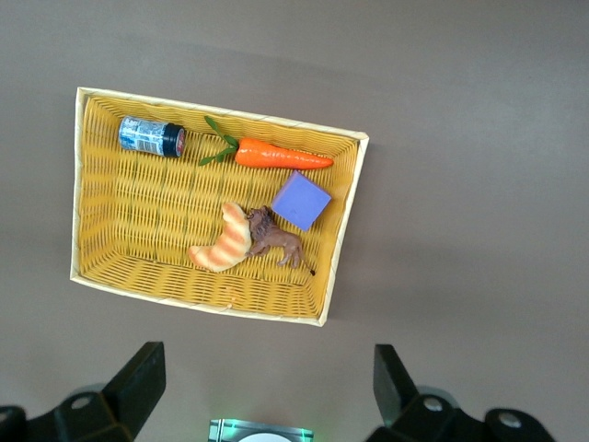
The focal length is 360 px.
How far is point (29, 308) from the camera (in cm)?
60.0
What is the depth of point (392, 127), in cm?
53.9
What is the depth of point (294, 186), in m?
0.497
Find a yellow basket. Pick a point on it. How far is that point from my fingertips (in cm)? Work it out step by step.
Where the fingertips would meet: at (273, 352), depth ≈ 16.4 cm
Yellow basket: at (144, 206), depth ≈ 56.0 cm
Ahead = object depth - fingertip depth = 56.0 - 16.4 = 39.6 cm
Right of the fingertips ≈ -23.0 cm
Down from the fingertips ≈ -8.4 cm
Total distance = √(ahead² + right² + down²) = √(39.6² + (-23.0)² + (-8.4)²) = 46.6 cm
